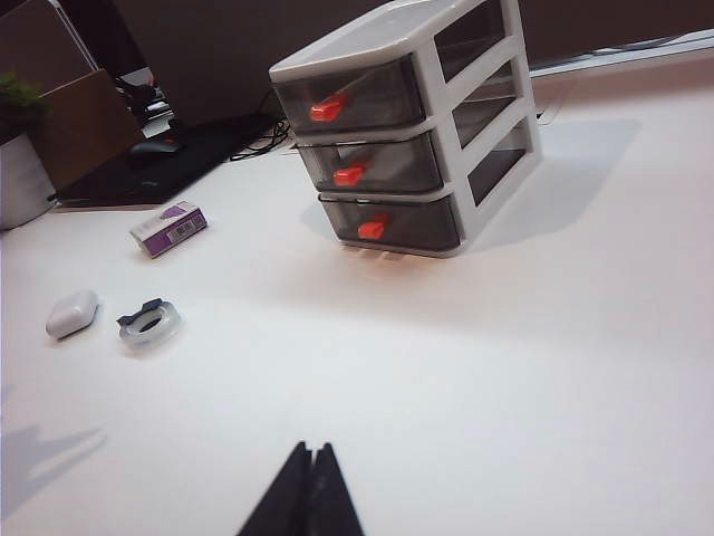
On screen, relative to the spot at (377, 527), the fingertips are higher.
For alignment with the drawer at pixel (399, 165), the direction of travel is right.
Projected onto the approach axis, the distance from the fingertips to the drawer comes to 0.281 meters.
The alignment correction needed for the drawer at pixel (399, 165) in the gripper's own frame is 0.029 meters right and 0.045 meters down.
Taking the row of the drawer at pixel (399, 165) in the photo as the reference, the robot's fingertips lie below it.
